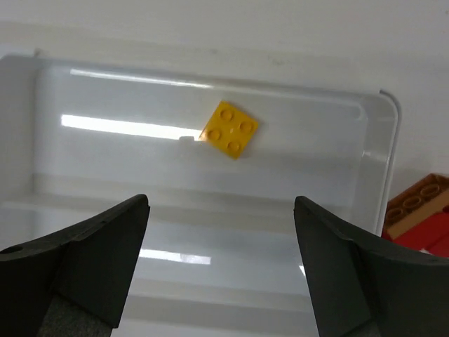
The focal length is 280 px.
Tell me the distance from the camera to the yellow brick at (229, 129). Answer in a sentence.
Answer:
Measured from the camera, the yellow brick at (229, 129) is 7.6 inches away.
Quick one: lateral offset from the jaws to the yellow brick at (229, 129)? Answer in a sentence.
Answer:
Measured left/right from the fingertips, the yellow brick at (229, 129) sits 0.2 inches right.
Relative to the gripper, is the white tray at (321, 147) on the left? Reply YES or NO.
Answer:
NO
